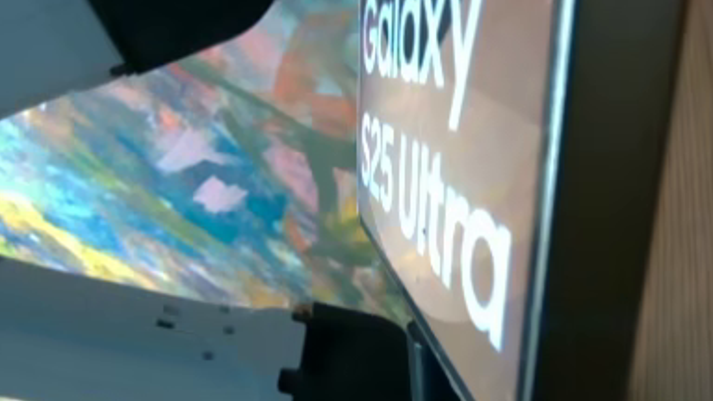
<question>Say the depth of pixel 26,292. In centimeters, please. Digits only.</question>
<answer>28.6</answer>
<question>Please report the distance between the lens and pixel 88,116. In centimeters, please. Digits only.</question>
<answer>120.1</answer>
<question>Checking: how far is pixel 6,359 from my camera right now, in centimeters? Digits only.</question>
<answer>26.9</answer>
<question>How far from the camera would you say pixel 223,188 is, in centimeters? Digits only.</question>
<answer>126.0</answer>
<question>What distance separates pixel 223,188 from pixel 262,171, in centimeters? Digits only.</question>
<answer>12.9</answer>
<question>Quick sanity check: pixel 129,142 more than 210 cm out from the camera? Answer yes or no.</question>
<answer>no</answer>
